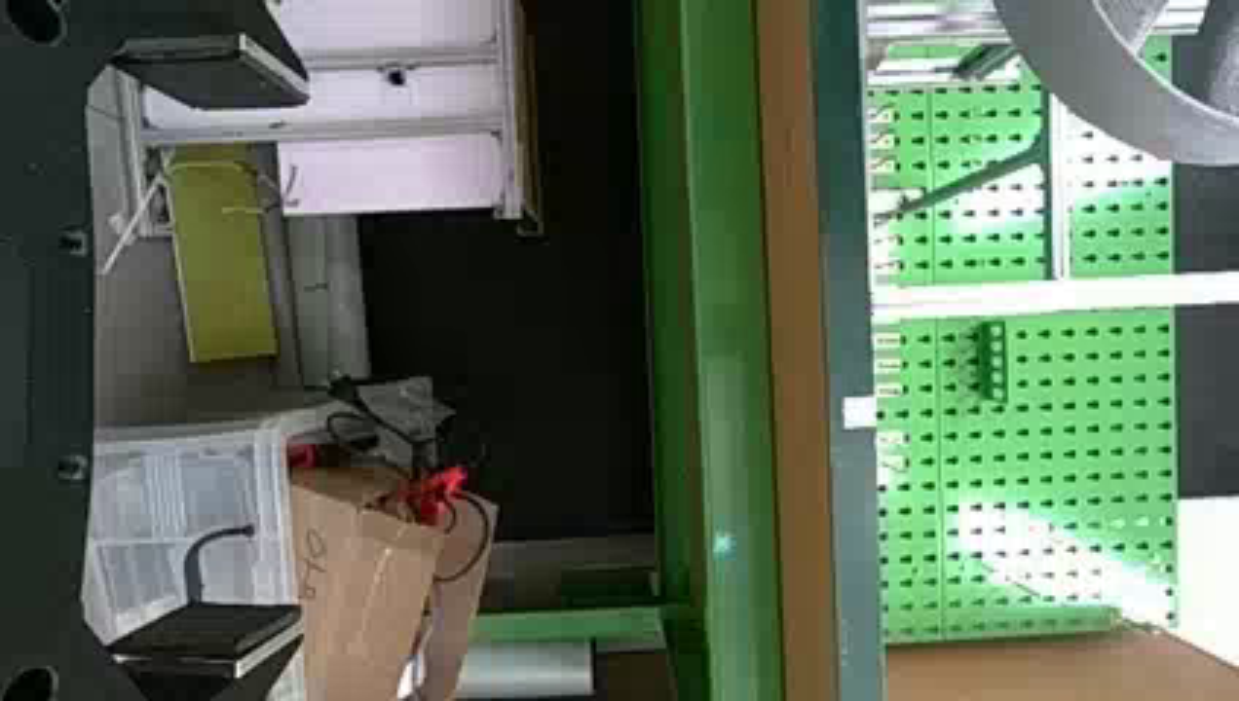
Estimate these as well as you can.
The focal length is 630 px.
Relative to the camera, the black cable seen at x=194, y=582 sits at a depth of 0.64 m.
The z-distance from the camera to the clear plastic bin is 0.68 m.
